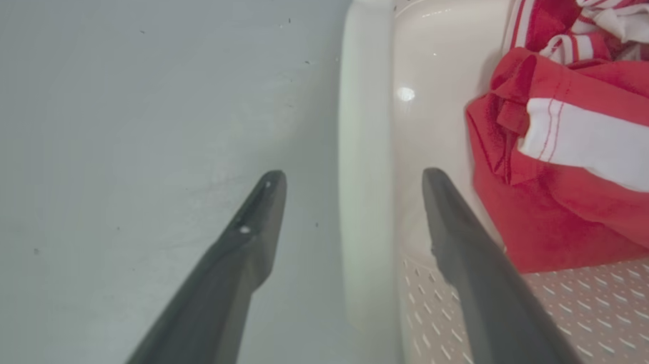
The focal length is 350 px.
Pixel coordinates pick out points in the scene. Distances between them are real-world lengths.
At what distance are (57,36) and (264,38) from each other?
0.139m

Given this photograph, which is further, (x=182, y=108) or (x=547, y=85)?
(x=182, y=108)

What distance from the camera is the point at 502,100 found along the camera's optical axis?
0.688 ft

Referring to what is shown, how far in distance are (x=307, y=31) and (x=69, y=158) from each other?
0.182 m

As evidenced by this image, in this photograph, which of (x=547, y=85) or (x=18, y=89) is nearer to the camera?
(x=547, y=85)

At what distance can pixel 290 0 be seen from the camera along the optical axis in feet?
0.745

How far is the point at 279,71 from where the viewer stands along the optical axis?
0.780 feet

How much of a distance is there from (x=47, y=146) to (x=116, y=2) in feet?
0.354

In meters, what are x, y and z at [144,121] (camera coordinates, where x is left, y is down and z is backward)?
(0.122, -0.041, -0.247)

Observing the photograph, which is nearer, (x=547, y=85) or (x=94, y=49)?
(x=547, y=85)

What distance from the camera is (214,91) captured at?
243 mm

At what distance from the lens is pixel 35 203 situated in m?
0.245

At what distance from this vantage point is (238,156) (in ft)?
0.793

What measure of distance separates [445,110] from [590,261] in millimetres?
148

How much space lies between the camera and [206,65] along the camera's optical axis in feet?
0.785

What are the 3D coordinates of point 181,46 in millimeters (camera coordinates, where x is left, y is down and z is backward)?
(95, -91, -238)

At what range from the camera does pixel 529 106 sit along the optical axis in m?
0.179

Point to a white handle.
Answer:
(365,125)
